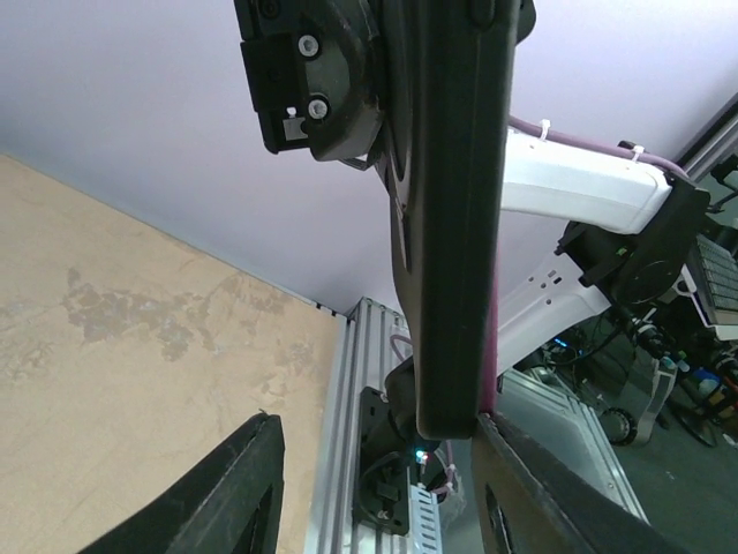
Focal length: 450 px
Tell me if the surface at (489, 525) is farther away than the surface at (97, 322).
no
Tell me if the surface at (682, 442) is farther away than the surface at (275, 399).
yes
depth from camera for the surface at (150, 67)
approx. 63.0 cm
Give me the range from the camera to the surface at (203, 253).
approx. 69.8 cm
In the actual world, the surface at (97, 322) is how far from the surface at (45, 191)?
approx. 25.0 cm
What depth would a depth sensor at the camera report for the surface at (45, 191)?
approx. 61.9 cm
